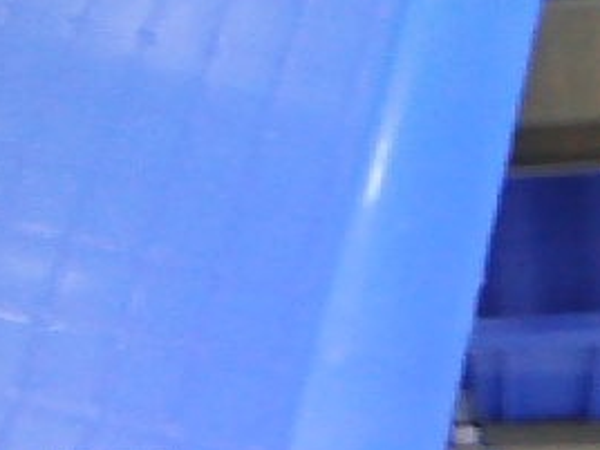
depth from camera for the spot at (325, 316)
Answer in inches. It's 5.1 inches away.
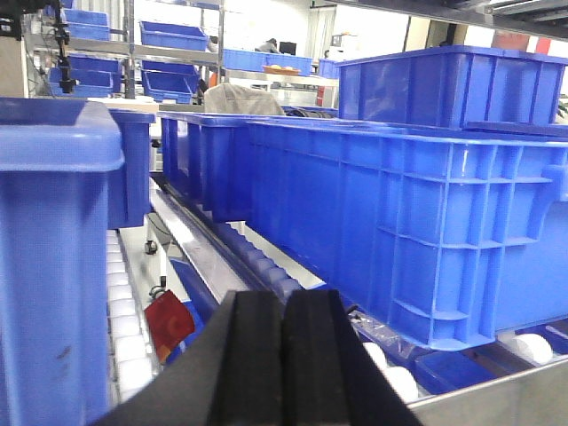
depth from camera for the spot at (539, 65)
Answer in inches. It's 35.0 inches away.
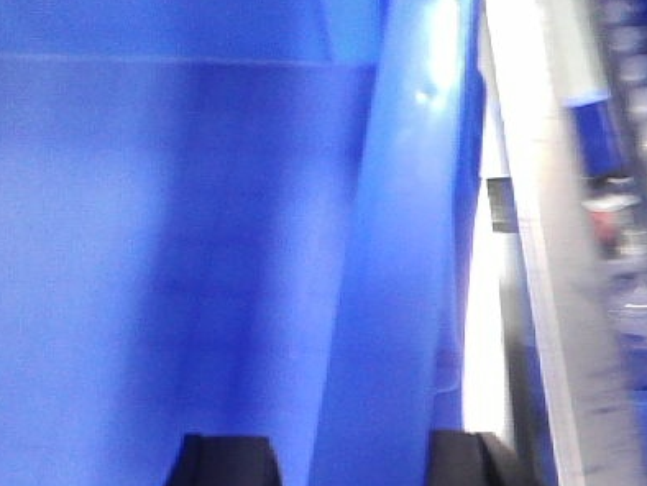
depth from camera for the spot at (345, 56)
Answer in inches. It's 14.0 inches away.
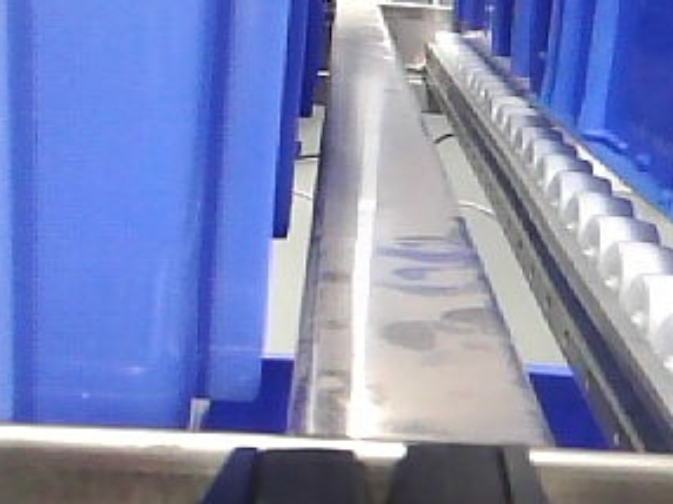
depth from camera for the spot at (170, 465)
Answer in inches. It's 7.0 inches away.
